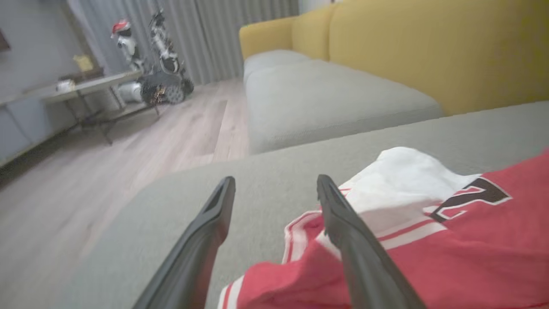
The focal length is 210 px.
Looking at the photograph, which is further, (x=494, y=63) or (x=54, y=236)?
(x=54, y=236)

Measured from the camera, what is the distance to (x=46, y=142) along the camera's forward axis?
2.022m

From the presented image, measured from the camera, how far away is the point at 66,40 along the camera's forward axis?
7.382 ft

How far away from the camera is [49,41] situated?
2038 millimetres

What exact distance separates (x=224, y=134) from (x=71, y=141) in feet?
5.216

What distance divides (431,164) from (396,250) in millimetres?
144

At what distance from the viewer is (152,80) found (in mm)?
2537

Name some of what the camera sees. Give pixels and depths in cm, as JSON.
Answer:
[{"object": "garment", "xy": [450, 258], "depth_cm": 15.4}]

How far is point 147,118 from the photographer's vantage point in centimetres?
213.5

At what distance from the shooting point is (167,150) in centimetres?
138.7

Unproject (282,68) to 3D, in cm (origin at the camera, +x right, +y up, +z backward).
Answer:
(4.8, 54.5, -119.5)

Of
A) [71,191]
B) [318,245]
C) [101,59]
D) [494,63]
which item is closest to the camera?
[318,245]

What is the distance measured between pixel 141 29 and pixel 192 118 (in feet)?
7.104

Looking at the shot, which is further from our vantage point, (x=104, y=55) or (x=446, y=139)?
(x=104, y=55)

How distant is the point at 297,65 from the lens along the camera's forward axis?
1.222 m

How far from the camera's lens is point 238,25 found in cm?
305.9

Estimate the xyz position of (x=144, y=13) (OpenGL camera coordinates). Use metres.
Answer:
(-1.805, 2.097, -2.822)

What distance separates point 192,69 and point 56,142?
200.4 cm
